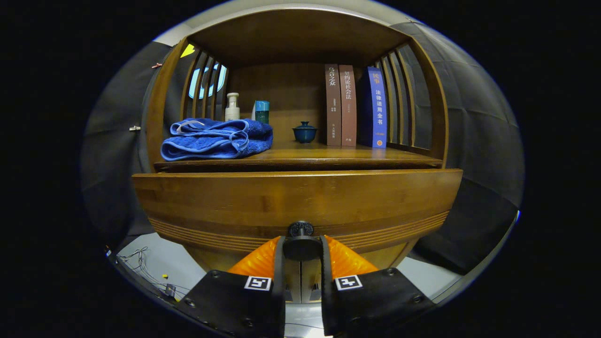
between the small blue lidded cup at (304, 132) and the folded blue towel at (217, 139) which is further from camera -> The small blue lidded cup
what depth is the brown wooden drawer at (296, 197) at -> 14.6cm
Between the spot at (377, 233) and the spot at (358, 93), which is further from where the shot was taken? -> The spot at (358, 93)
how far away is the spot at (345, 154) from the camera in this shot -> 22.3cm
